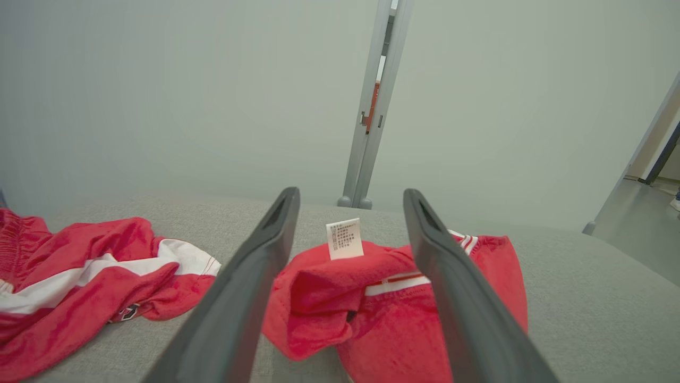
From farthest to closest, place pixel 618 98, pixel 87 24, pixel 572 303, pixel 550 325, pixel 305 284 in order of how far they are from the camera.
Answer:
pixel 618 98
pixel 87 24
pixel 572 303
pixel 550 325
pixel 305 284

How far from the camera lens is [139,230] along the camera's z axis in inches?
11.63

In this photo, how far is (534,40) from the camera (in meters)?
0.68

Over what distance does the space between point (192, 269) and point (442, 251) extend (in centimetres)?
27.8

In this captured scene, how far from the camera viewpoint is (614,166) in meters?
0.89

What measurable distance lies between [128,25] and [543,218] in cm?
137.3

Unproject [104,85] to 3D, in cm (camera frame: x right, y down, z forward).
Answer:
(-55.8, -22.9, 59.0)

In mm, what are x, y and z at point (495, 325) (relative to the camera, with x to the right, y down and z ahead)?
(34, 31, 55)

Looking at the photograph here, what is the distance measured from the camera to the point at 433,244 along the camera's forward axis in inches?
3.06

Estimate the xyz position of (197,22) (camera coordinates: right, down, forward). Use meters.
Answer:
(-0.318, -0.357, 0.567)

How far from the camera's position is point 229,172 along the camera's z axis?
28.35 inches

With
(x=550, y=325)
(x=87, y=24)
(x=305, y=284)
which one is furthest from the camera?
(x=87, y=24)

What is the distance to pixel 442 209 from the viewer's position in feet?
2.85

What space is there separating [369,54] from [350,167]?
0.995ft

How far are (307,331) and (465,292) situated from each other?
0.14 metres

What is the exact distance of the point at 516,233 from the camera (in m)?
0.49

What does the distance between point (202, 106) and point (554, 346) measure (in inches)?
30.54

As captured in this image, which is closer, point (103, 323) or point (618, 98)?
point (103, 323)

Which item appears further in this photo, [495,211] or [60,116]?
[495,211]

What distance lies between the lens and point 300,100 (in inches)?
26.26

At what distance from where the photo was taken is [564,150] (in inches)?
32.86

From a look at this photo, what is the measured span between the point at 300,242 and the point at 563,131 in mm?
925

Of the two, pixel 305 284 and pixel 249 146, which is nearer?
pixel 305 284
